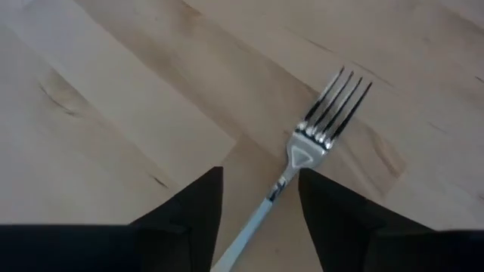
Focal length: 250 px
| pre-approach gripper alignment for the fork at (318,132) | 3 cm to the right and 1 cm up |
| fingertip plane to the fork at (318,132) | 3 cm |
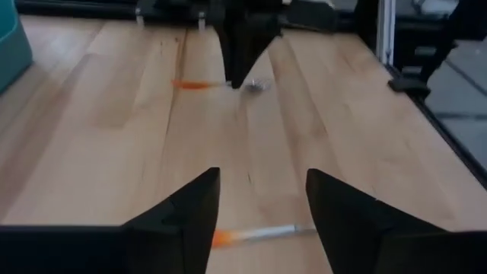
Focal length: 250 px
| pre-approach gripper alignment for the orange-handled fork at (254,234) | 0 cm to the left and 8 cm down |
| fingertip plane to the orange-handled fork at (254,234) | 6 cm |
